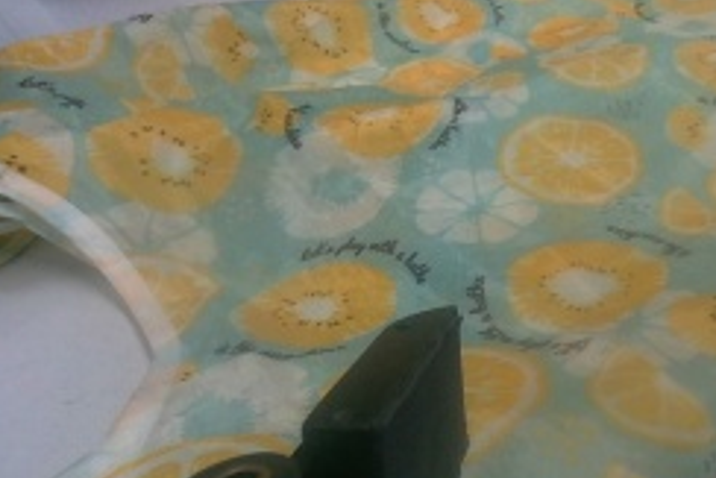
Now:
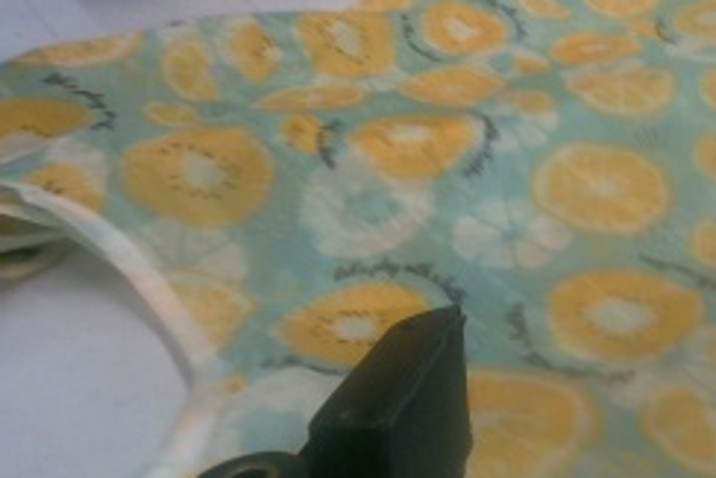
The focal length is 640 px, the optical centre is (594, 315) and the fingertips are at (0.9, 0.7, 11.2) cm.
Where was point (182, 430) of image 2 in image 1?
[128, 418]
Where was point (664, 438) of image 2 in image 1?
[612, 403]
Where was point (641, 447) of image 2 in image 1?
[586, 412]
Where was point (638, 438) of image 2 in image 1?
[584, 404]
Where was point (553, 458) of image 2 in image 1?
[494, 427]
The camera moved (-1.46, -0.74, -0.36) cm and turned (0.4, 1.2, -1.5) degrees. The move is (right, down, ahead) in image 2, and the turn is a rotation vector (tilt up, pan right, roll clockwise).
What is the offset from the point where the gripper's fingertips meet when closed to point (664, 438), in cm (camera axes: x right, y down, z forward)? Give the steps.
In image 1: (612, 403)
Lens distortion: small
Corrected for the turn = (612, 403) rotated by (-0.4, -1.2, 1.5) degrees = (596, 408)
Parallax in x = 596 - 664 = -68 px
Pixels from centre = 596 - 594 = 2 px
Depth = (focal length * move right - pixels from centre * move ahead) / parallax = (640 * (-1.46) - 2 * (-0.36)) / (-68) = (-934.4 - (-0.72)) / (-68) = -933.68 / (-68) = 13.7 cm
Right of the camera = (x - centre x) * depth / focal length = (664 - 594) * 13.7 / 640 = 1.5 cm
Down from the camera = (y - centre y) * depth / focal length = (438 - 315) * 13.7 / 640 = 2.6 cm
From the fingertips = (right, down, depth) - fingertips = (1.5, 2.6, 13.7) - (0.9, 0.7, 11.2) = (0.6, 1.9, 2.5) cm
Between the fingers? no
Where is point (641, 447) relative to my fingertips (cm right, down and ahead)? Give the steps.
In image 1: (586, 412)
Lens distortion: small
Corrected for the turn = (586, 412) rotated by (-0.4, -1.2, 1.5) degrees = (570, 416)
Parallax in x = 570 - 641 = -71 px
Pixels from centre = 570 - 594 = -24 px
Depth = (focal length * move right - pixels from centre * move ahead) / parallax = (640 * (-1.46) - (-24) * (-0.36)) / (-71) = (-934.4 - 8.64) / (-71) = -943.04 / (-71) = 13.3 cm
Right of the camera = (x - centre x) * depth / focal length = (641 - 594) * 13.3 / 640 = 1.0 cm
Down from the camera = (y - centre y) * depth / focal length = (447 - 315) * 13.3 / 640 = 2.7 cm
From the fingertips = (right, down, depth) - fingertips = (1.0, 2.7, 13.3) - (0.9, 0.7, 11.2) = (0.1, 2.0, 2.1) cm
Between the fingers? no
